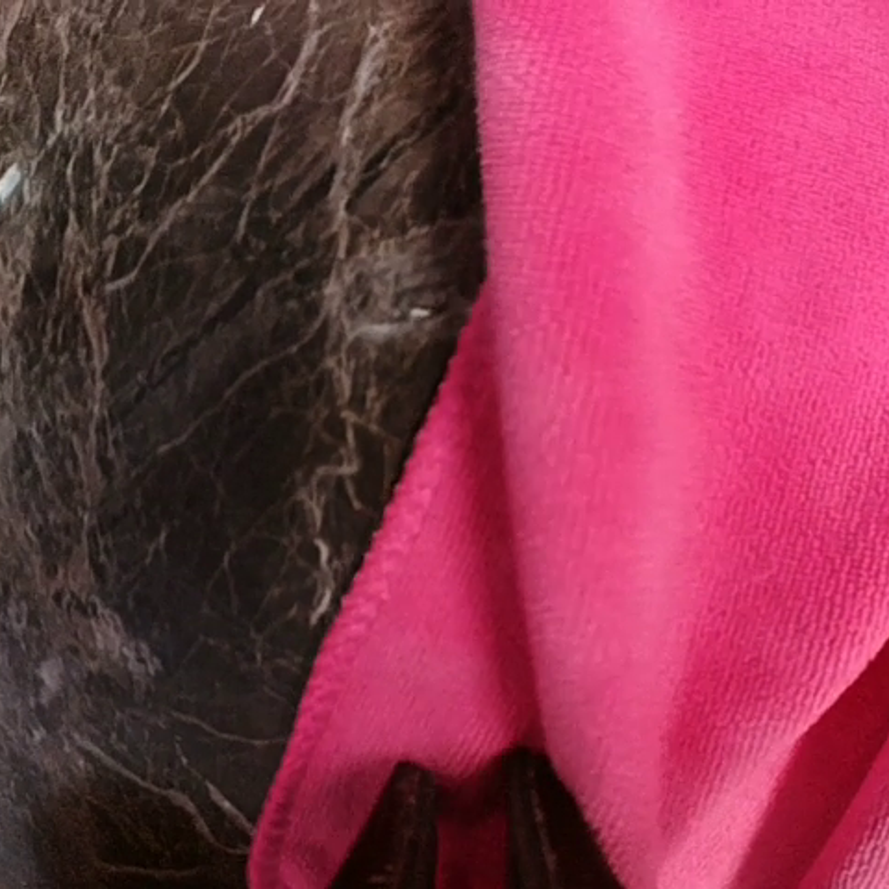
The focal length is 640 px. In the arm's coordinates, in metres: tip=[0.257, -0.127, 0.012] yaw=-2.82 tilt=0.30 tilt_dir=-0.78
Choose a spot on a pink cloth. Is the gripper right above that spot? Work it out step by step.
Pink cloth: at (721, 541)
Where the gripper would land: (473, 771)
Gap right in the image ≈ 0.034 m
Gap up in the image ≈ 0.042 m
Image right, in the arm's axes = (cos(yaw), sin(yaw)) = (cos(-2.82), sin(-2.82)) = (-0.949, -0.316)
Image up, in the arm's axes = (-sin(yaw), cos(yaw)) = (0.316, -0.949)
Move = gap right * image right + gap up * image up = 0.034 * (-0.949, -0.316) + 0.042 * (0.316, -0.949) = (-0.019, -0.051) m
New position = tip + move = (0.257, -0.127) + (-0.019, -0.051) = (0.238, -0.178) m
Distance to move = sqrt((-0.019)^2 + (-0.051)^2) = 0.054 m
Lined up (within 0.02 m)? 0.054 >= 0.02, so no
